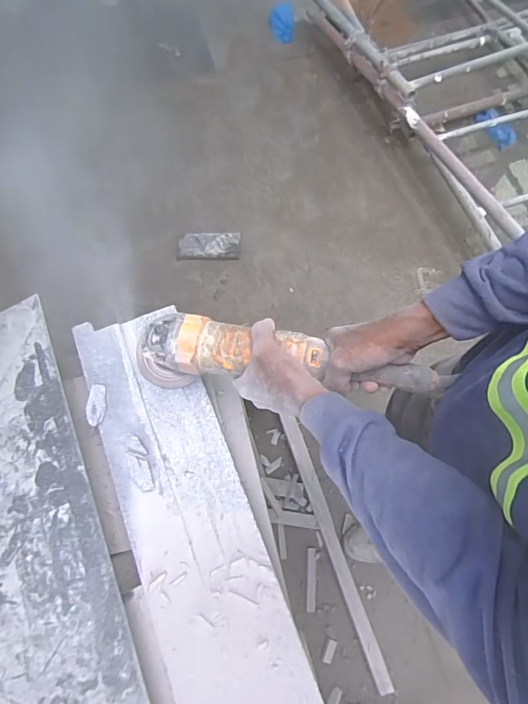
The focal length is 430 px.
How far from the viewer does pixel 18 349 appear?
60.3cm

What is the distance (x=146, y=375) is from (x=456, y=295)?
0.414 meters

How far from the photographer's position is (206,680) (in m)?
0.478

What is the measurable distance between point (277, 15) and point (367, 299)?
148.7cm

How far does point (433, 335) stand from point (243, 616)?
0.382 metres

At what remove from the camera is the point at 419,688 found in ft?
3.643

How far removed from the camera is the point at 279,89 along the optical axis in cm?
198.8

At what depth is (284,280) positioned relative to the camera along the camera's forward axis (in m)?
1.526

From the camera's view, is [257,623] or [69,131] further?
[69,131]

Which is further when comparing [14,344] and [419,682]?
[419,682]

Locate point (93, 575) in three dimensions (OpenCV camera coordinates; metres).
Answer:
(-0.198, 0.259, 0.498)

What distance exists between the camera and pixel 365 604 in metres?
1.175

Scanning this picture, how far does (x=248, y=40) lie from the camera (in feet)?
6.569

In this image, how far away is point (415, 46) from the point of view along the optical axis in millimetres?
1738

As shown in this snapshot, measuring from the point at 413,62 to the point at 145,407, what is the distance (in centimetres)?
186.1

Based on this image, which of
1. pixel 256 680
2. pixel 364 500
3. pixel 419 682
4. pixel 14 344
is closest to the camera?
pixel 364 500

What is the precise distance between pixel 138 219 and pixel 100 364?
3.683 ft

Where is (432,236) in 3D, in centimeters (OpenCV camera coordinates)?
(62.3, -42.6, 158.9)

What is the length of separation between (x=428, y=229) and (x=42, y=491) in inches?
60.23

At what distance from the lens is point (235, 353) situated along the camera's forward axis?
51.4 centimetres

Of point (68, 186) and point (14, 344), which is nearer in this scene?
point (14, 344)

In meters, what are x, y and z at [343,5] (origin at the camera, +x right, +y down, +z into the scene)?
(0.314, -1.364, 1.687)

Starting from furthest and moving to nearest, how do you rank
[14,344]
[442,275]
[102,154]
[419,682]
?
[102,154], [442,275], [419,682], [14,344]
